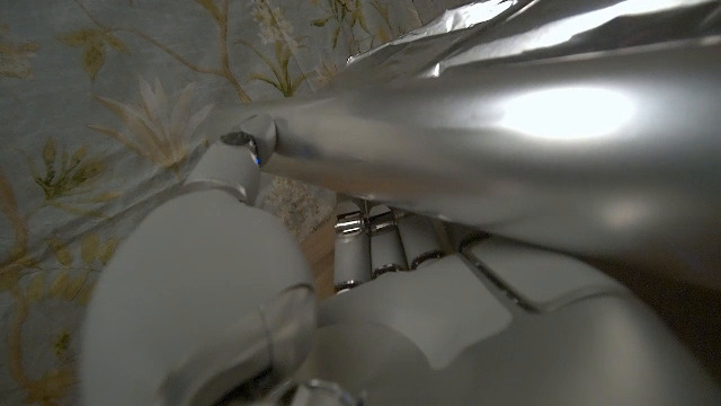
**What distance separates point [70, 213] from the camera? No need to be exact.**
About 27 centimeters from the camera.

**How far is point [126, 93] from me, looking through this camera? No need to be exact.**
30 centimeters or so.

**From where the camera sits, does point [258, 84] lie nearer than point [59, 255]?**
no

**How big is the depth gap between point [251, 88] and point [61, 59]? No need to be exact.**
It's 14 centimeters farther away.

**From this vantage point, how far off is point [62, 116]? No need to be exact.**
Estimated at 26 centimeters.

